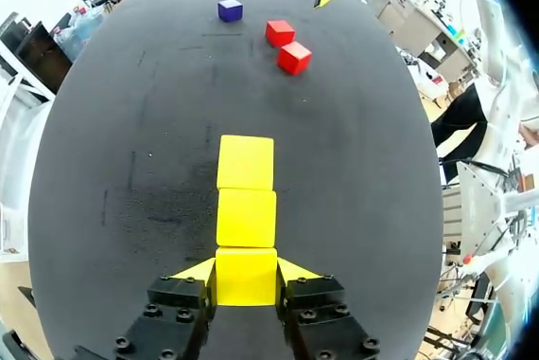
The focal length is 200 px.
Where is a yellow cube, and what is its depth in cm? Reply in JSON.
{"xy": [246, 164], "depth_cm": 10.3}
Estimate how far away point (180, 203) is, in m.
0.193
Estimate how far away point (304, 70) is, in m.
0.234
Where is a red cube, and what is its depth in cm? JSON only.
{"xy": [294, 55], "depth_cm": 20.2}
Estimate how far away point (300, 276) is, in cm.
8.5
